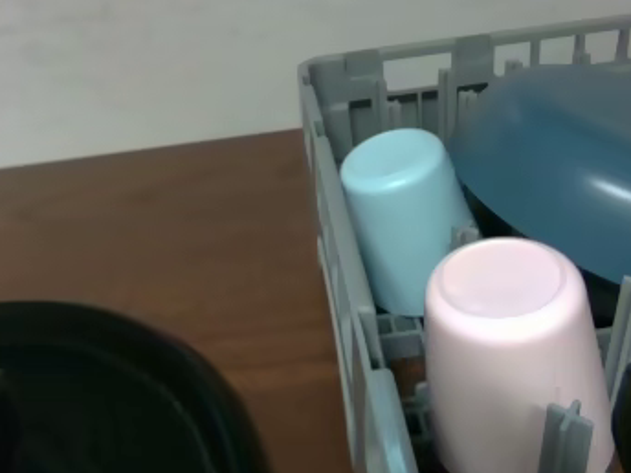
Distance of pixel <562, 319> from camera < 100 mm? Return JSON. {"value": false}
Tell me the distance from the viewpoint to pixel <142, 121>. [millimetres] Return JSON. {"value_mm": 607}
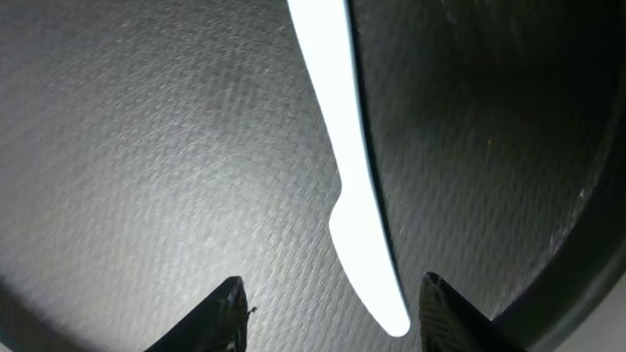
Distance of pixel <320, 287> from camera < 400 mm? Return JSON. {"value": true}
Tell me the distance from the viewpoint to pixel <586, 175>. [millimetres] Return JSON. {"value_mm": 156}
